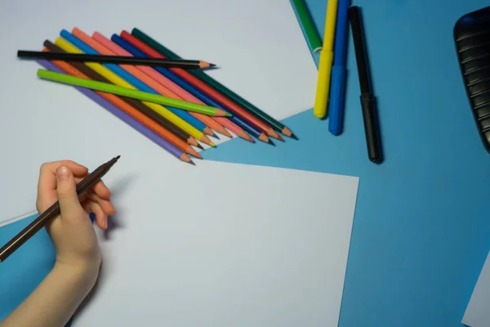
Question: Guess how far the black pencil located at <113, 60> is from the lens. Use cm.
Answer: 63.0

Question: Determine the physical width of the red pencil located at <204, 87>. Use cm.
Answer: 0.6

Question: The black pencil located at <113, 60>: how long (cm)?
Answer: 17.9

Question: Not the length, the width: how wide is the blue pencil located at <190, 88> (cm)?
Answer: 0.7

